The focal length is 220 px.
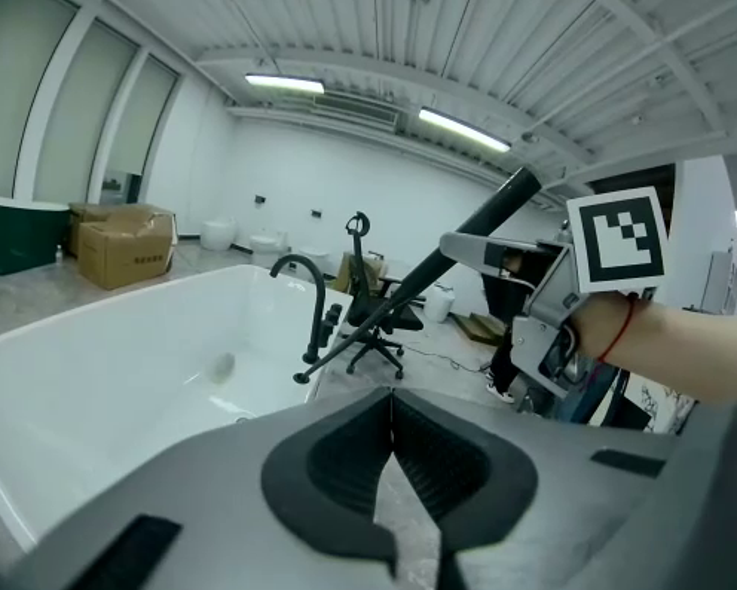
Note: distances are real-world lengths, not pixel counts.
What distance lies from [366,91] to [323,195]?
5.791 feet

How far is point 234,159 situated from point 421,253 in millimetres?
3910

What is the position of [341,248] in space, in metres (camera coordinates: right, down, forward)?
(-0.478, -0.786, 3.791)

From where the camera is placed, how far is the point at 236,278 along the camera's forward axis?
1202 mm

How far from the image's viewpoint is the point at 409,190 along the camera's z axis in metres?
3.47

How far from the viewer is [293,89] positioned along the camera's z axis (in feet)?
8.64

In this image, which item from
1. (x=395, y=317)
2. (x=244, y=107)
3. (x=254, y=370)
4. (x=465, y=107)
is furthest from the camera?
(x=244, y=107)

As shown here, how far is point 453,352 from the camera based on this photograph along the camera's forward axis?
2426mm

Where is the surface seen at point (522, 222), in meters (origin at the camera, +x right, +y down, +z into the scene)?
(2.778, -1.307, 3.396)

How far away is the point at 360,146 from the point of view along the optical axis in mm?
3343

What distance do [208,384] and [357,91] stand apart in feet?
11.84

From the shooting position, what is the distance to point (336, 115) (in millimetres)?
2755

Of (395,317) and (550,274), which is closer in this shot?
(550,274)

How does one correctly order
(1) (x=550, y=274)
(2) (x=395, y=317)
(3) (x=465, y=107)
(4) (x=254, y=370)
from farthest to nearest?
(3) (x=465, y=107)
(2) (x=395, y=317)
(4) (x=254, y=370)
(1) (x=550, y=274)

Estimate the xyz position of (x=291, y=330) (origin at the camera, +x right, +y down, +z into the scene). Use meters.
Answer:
(-0.451, 0.212, 1.300)

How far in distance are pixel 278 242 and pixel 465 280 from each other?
127.68 inches

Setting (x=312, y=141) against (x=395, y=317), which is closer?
(x=395, y=317)

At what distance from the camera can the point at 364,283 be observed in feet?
4.98

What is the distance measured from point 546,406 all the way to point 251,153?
5.39m

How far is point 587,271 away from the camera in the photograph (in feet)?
0.35

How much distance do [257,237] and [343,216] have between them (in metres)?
1.44

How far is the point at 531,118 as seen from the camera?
5.562 feet
